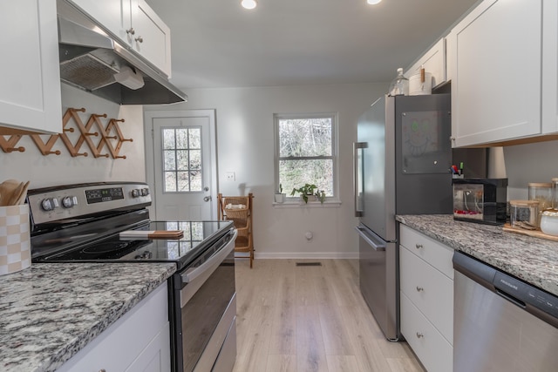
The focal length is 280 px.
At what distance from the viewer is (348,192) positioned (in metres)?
3.60

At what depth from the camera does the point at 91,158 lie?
4.54ft

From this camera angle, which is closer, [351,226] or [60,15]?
[60,15]

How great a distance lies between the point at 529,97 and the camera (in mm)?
1127

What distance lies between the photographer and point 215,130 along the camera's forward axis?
3646 millimetres

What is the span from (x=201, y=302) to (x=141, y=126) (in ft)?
4.20

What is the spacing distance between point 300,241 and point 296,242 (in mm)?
59

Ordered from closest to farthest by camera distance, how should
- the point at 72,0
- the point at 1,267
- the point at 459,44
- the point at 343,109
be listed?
the point at 1,267 → the point at 72,0 → the point at 459,44 → the point at 343,109

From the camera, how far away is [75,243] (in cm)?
112

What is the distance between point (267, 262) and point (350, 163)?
65.1 inches

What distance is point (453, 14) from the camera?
2035mm

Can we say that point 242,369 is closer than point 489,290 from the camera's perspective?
No

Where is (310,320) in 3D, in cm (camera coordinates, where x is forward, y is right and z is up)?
(212, 24, -102)

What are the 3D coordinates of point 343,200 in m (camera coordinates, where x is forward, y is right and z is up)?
(3.61, 0.84, -0.19)

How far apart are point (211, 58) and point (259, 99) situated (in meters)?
0.98

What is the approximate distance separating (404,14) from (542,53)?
123cm

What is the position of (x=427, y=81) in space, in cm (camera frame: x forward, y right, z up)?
(184, 98, 69)

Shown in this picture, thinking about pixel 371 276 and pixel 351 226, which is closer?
pixel 371 276

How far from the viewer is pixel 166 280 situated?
865 millimetres

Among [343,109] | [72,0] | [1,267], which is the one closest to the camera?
[1,267]

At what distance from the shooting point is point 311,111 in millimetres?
3590

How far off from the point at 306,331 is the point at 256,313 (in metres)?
0.46

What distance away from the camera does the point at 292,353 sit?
68.8 inches
